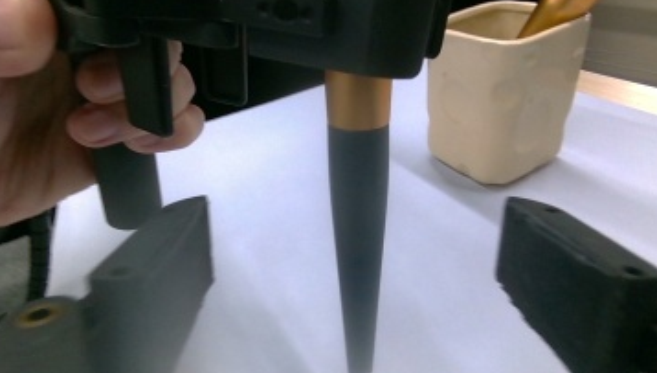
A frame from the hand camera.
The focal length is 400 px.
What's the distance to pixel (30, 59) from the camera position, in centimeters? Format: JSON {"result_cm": 9.6}
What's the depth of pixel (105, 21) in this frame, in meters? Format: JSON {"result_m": 0.082}
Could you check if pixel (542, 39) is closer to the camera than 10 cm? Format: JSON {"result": false}
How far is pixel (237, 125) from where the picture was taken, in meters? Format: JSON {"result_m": 0.456}
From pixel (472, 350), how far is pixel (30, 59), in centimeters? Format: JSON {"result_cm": 20.8}
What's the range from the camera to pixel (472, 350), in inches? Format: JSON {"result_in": 7.7}
